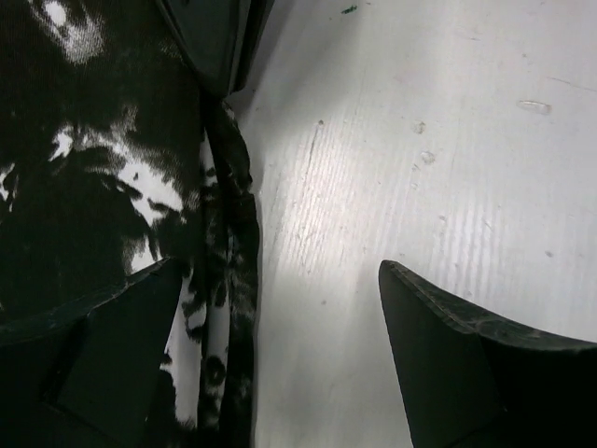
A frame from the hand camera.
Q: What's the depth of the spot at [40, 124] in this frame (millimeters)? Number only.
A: 179
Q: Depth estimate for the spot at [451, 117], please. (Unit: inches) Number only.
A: 6.8
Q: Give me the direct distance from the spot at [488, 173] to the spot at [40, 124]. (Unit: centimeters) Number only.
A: 21.7
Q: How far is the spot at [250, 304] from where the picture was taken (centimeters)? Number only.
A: 17.3
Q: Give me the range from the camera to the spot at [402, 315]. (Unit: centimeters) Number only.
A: 11.9
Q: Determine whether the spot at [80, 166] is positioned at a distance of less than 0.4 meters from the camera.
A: Yes
